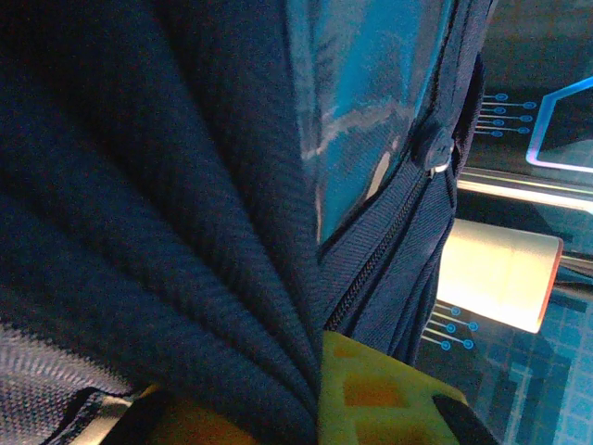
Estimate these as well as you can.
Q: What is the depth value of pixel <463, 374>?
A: 71.8cm
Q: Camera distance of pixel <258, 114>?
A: 6.6cm
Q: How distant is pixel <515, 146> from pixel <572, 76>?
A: 20.5cm
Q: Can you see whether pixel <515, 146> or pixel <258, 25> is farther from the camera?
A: Pixel <515, 146>
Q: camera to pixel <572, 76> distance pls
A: 46.3cm
